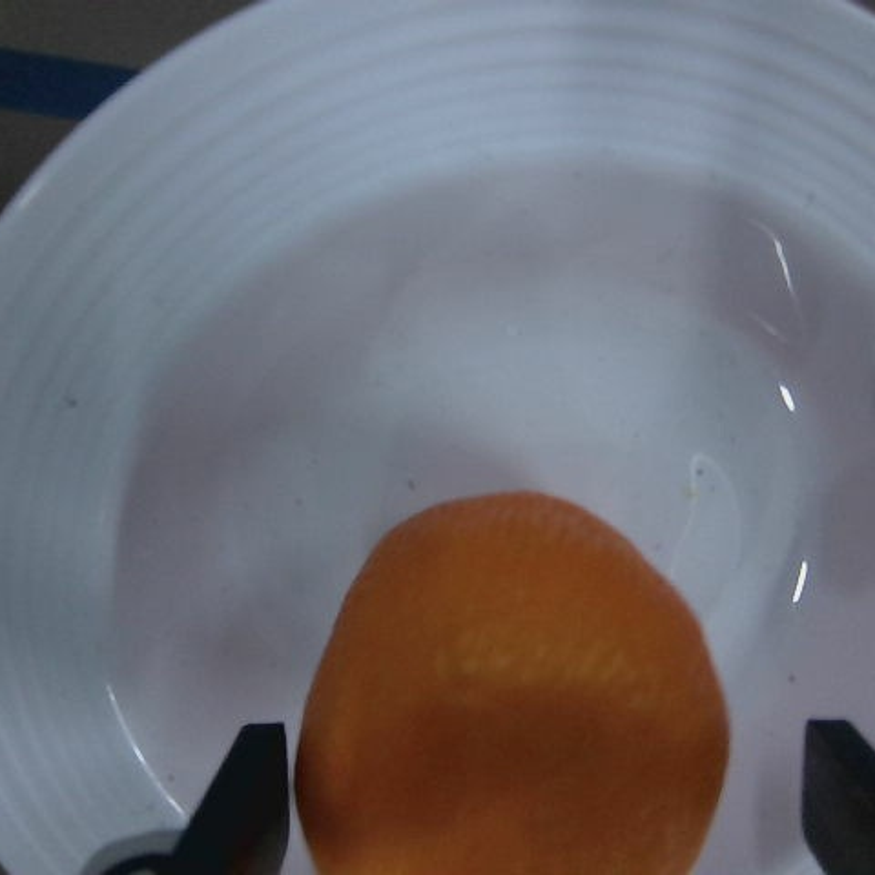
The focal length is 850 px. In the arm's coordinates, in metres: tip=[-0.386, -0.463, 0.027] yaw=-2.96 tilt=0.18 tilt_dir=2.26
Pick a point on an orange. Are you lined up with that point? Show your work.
Orange: pixel (516, 710)
Spot straight below the gripper: (533, 731)
Offset right in the image ~ -0.008 m
Offset up in the image ~ 0.032 m
Image right, in the arm's axes = (cos(yaw), sin(yaw)) = (cos(-2.96), sin(-2.96)) = (-0.984, -0.181)
Image up, in the arm's axes = (-sin(yaw), cos(yaw)) = (0.181, -0.984)
Move = offset right * image right + offset up * image up = -0.008 * (-0.984, -0.181) + 0.032 * (0.181, -0.984) = (0.014, -0.030) m
Goal = tip + move = (-0.386, -0.463) + (0.014, -0.030) = (-0.372, -0.493) m
Length of the move = sqrt(0.014**2 + (-0.030)**2) = 0.033 m
Lined up (within 0.02 m)? 0.033 >= 0.02, so no
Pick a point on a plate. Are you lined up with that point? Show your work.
Plate: pixel (688, 268)
Spot straight below the gripper: (533, 731)
Offset right in the image ~ 0.028 m
Offset up in the image ~ 0.087 m
Image right, in the arm's axes = (cos(yaw), sin(yaw)) = (cos(-2.96), sin(-2.96)) = (-0.984, -0.181)
Image up, in the arm's axes = (-sin(yaw), cos(yaw)) = (0.181, -0.984)
Move = offset right * image right + offset up * image up = 0.028 * (-0.984, -0.181) + 0.087 * (0.181, -0.984) = (-0.012, -0.091) m
Goal = tip + move = (-0.386, -0.463) + (-0.012, -0.091) = (-0.398, -0.554) m
Length of the move = sqrt((-0.012)**2 + (-0.091)**2) = 0.092 m
Lined up (within 0.02 m)? 0.092 >= 0.02, so no
